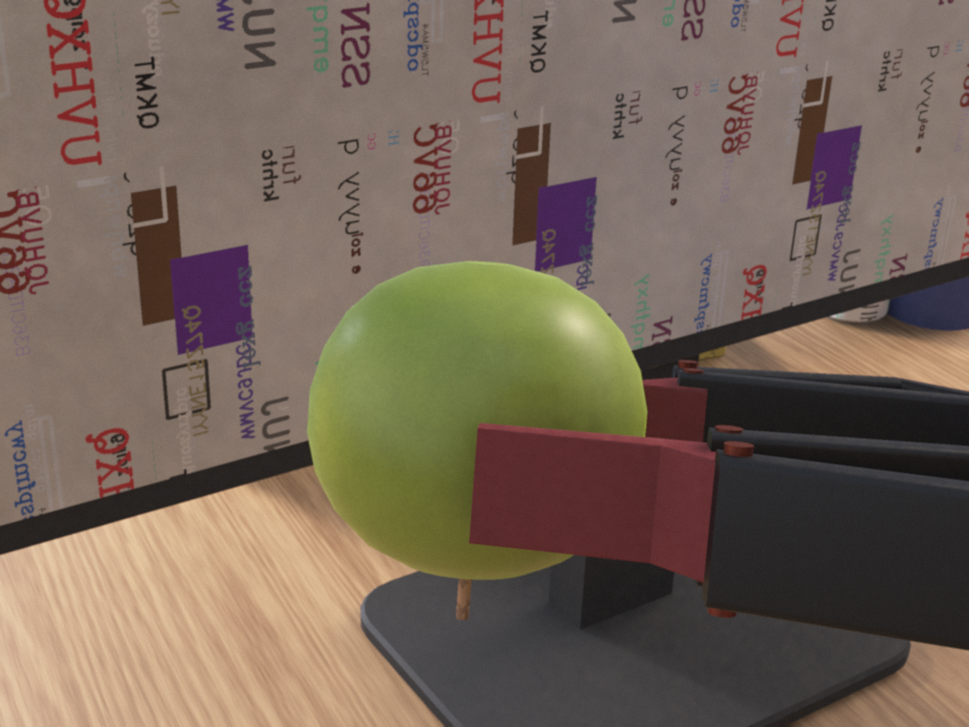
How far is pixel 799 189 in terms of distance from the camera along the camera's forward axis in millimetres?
580

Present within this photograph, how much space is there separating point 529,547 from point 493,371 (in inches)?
1.20

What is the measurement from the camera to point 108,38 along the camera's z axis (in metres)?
0.393

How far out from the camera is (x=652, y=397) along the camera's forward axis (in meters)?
0.297

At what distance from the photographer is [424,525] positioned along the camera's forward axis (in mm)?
242

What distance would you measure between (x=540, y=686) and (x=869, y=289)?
23.5 cm

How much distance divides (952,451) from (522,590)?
17.73 inches

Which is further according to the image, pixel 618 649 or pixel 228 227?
pixel 618 649

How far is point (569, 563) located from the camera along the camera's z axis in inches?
24.74

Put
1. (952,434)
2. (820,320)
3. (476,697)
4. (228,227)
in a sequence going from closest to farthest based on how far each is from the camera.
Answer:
1. (952,434)
2. (228,227)
3. (476,697)
4. (820,320)

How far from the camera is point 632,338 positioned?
1.840 feet

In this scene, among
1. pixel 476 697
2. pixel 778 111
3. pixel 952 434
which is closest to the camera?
pixel 952 434

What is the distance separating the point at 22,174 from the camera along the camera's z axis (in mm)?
395

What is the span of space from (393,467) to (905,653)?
0.456 meters

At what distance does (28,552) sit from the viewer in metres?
0.691

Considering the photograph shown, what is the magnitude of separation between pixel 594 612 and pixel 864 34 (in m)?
0.281

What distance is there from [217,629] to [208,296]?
9.74 inches

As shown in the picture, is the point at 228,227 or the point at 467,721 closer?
the point at 228,227

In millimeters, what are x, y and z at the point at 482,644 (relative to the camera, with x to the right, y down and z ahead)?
(-1, 127, 623)

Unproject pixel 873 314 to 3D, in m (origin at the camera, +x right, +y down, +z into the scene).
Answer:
(0.272, -0.034, 0.959)

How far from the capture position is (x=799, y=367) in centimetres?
90.3

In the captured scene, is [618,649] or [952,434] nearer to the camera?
[952,434]

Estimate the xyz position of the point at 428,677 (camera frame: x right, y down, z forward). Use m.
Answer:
(-0.025, 0.137, 0.601)
